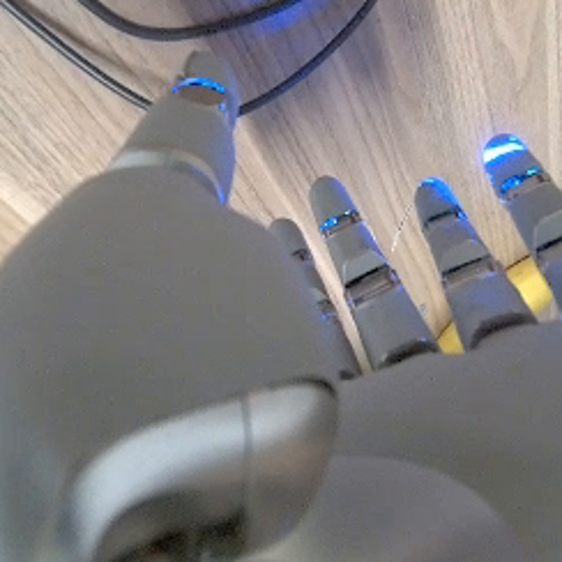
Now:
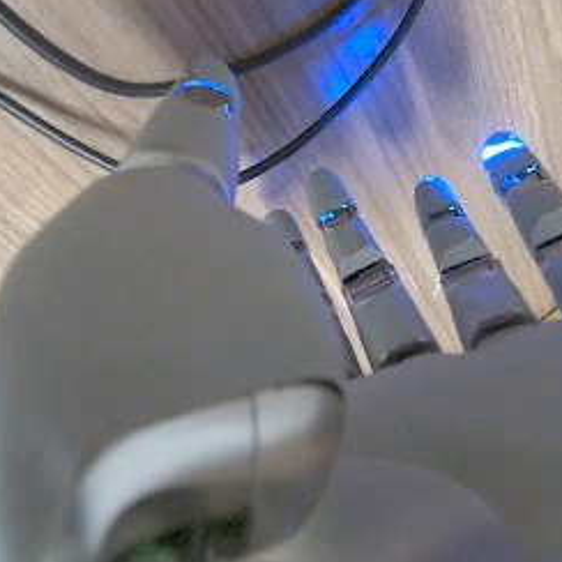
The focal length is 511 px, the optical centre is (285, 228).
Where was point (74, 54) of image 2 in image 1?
out of view
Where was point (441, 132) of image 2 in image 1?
[401, 98]
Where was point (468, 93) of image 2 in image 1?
[425, 65]
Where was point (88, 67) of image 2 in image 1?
[108, 9]
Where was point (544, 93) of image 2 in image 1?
[489, 72]
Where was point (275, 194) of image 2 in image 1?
[257, 140]
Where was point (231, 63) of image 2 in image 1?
[227, 17]
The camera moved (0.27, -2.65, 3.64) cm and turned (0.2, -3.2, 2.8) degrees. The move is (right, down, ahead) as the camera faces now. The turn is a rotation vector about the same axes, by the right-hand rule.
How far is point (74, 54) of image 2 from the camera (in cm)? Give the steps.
Same point in image 1: out of view, so can't triangulate
Depth by eye: about 16.2 cm
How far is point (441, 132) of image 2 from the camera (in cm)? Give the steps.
Same point in image 1: (401, 98)
Lens distortion: small, but non-square pixels can throw off triangulation
Depth by eye: about 23.7 cm
